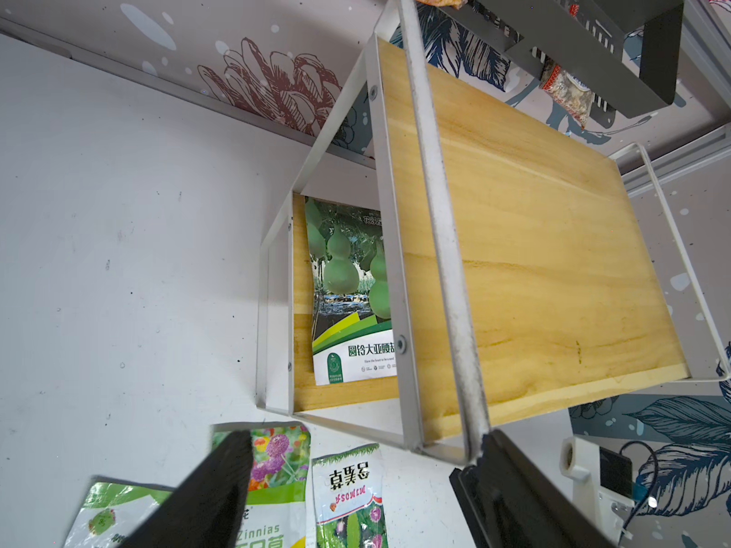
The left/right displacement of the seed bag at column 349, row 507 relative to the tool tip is 1 inch to the left.
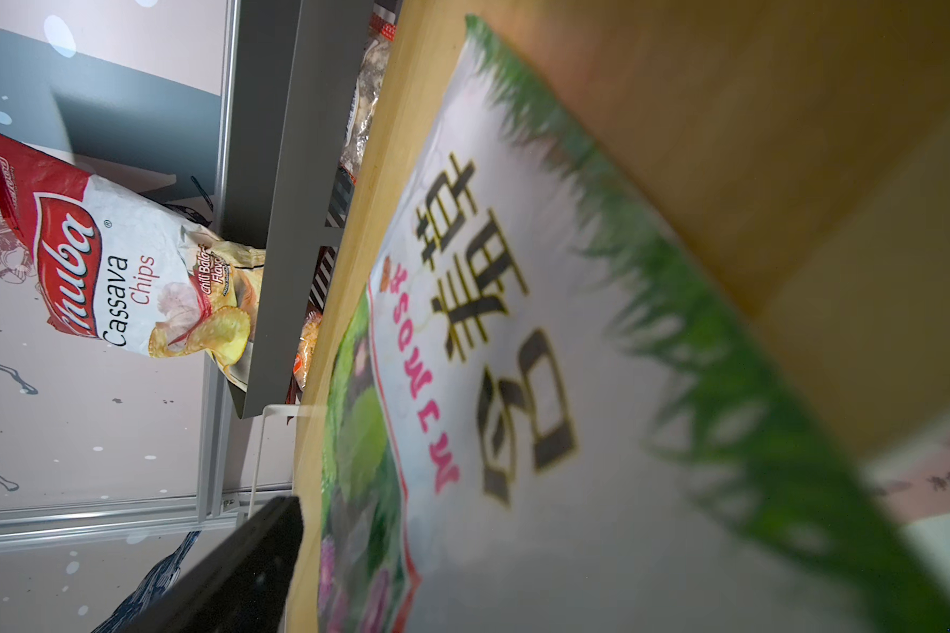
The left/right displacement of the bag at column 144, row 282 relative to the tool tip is 11 inches to the left.
